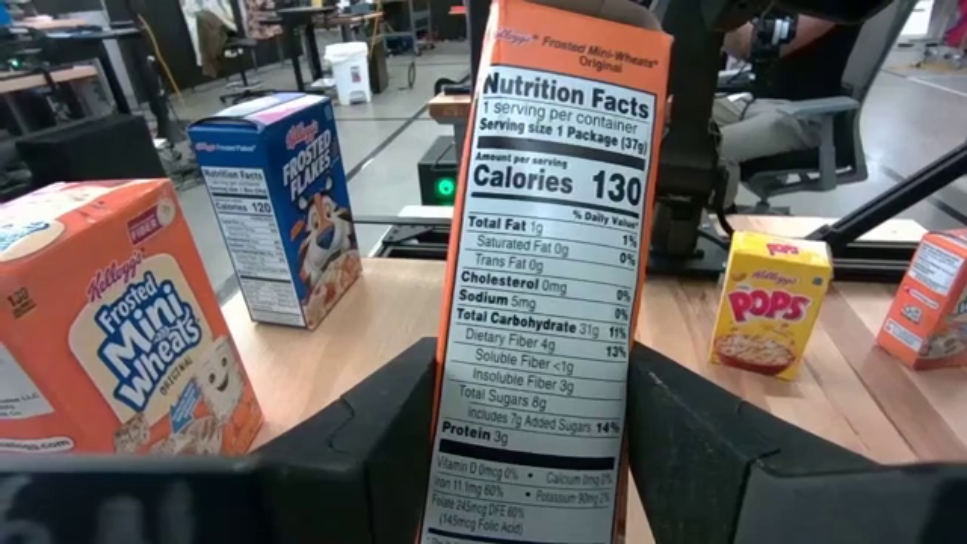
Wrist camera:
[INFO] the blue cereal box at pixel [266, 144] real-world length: 5 in
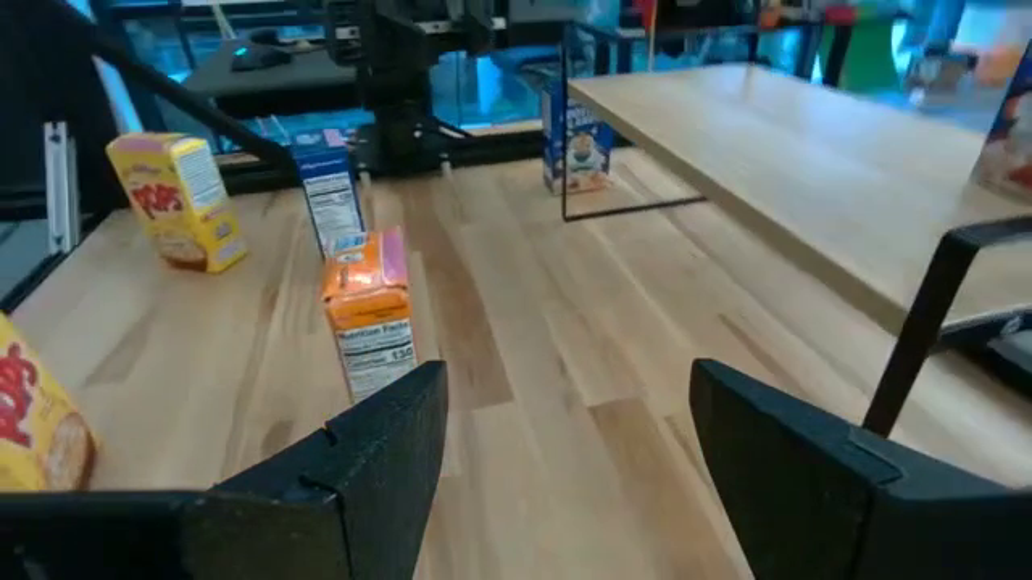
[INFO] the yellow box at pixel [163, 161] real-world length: 5 in
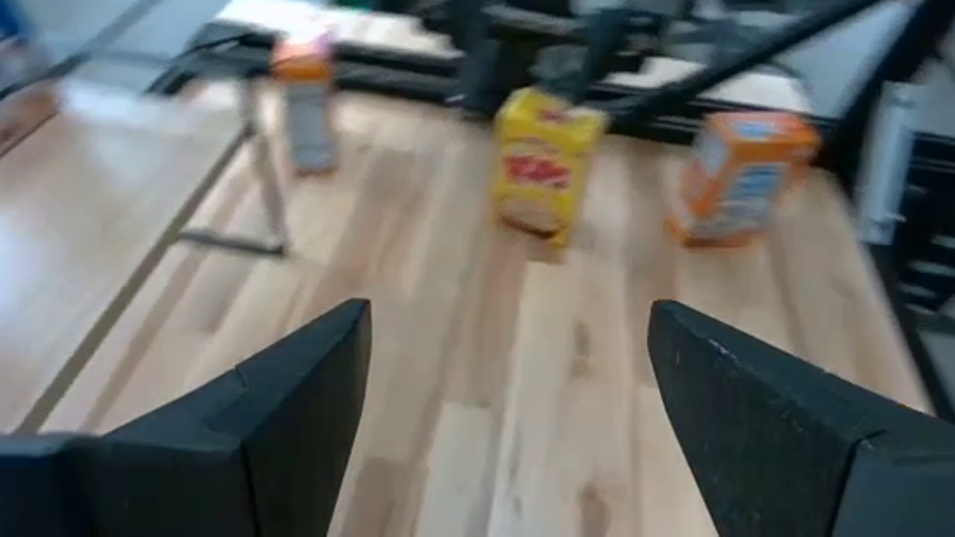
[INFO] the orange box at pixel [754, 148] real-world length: 5 in
